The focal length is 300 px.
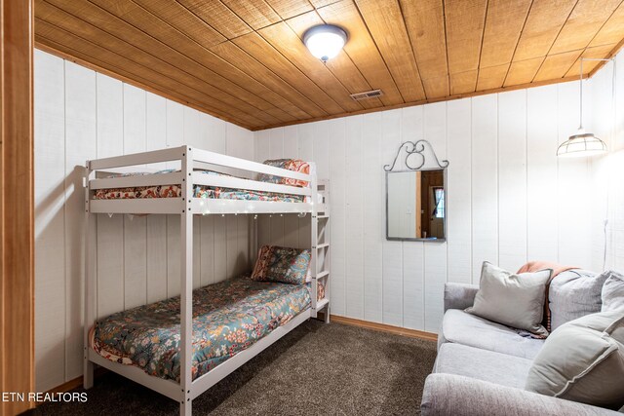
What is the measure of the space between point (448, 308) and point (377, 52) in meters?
2.00

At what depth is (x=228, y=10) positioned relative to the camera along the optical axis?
5.29 ft

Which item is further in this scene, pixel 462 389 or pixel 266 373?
pixel 266 373

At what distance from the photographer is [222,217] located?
132 inches

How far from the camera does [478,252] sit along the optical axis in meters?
2.78

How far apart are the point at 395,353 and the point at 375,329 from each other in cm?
51

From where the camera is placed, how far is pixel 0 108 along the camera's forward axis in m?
0.42

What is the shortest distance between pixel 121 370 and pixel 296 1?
2376 millimetres

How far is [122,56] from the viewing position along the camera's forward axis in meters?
2.08

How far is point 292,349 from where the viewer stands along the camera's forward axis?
270 centimetres

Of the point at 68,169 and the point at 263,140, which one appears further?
the point at 263,140

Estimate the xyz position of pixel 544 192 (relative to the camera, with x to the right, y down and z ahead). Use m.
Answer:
(1.97, -0.13, 2.56)

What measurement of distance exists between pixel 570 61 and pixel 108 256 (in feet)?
12.3

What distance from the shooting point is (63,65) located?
6.76 ft

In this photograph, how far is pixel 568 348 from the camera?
1.15 meters

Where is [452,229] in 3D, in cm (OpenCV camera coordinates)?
(134, 20, 287)

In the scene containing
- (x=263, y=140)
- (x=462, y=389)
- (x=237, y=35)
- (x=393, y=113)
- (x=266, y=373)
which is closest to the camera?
(x=462, y=389)

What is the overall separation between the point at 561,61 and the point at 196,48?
8.51ft

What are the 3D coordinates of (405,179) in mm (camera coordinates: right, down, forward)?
(944, -287, 3059)

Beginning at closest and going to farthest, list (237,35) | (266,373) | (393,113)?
(237,35) < (266,373) < (393,113)

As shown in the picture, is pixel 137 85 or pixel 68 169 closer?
pixel 68 169

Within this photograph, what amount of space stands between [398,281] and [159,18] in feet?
9.38

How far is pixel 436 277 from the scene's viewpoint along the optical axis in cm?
292
